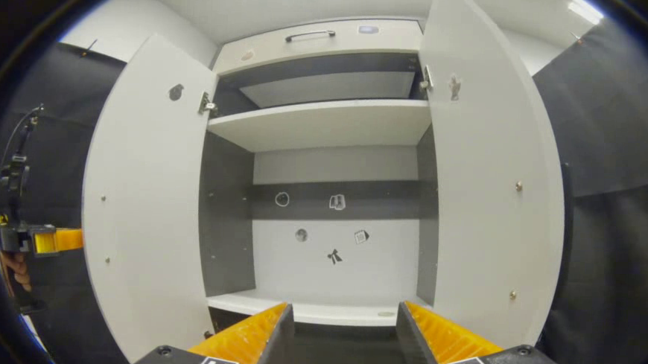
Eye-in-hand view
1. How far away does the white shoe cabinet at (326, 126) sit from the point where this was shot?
~39.6 cm
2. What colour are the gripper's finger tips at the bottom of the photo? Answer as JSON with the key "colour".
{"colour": "orange"}
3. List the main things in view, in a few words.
Open cabinet, doors, shelf, drawer, stickers, gripper fingers
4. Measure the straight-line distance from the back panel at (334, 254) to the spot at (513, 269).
~38.3 cm
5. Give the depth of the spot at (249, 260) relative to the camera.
~46.8 cm
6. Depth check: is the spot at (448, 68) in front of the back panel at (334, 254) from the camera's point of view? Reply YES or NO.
YES
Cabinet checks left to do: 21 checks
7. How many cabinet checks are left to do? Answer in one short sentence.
There are 21 checks left to do.
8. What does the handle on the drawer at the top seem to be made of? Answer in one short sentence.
It seems to be made of metal.
